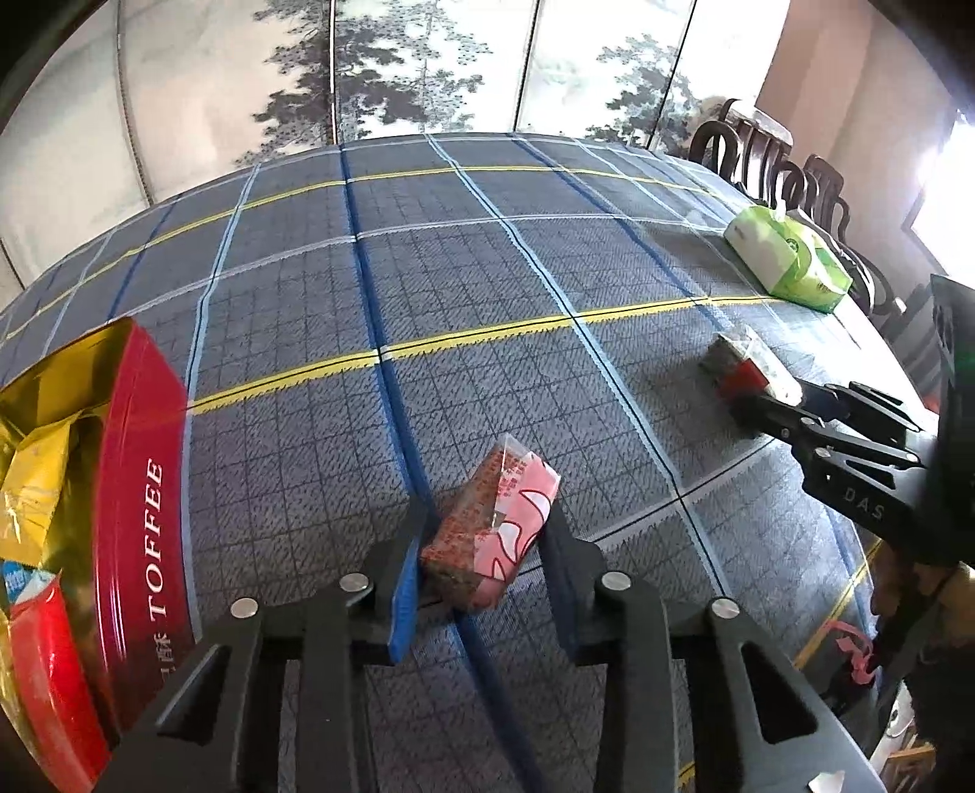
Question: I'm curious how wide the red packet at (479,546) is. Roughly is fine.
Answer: My estimate is 24 millimetres.

